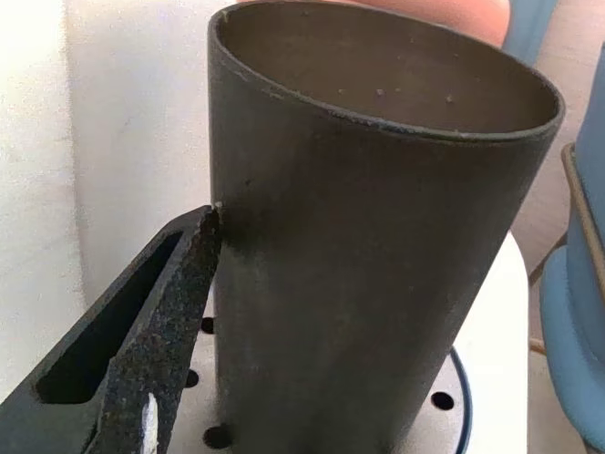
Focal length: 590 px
**Give me the range from the camera to the spot at pixel (4, 6). Use centimeters.**
13.1

**Say the depth of the spot at pixel (220, 421). Use centimeters.**
19.3

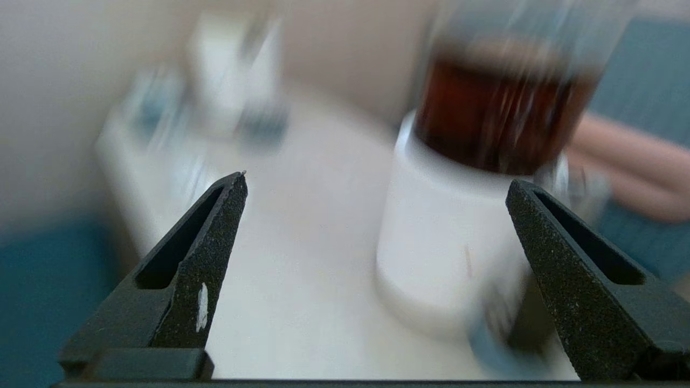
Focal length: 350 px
**Give me the range from the camera to the spot at pixel (219, 18). Use centimeters.**
106.8

**Say the depth of the spot at pixel (272, 125). Use centimeters.**
100.6

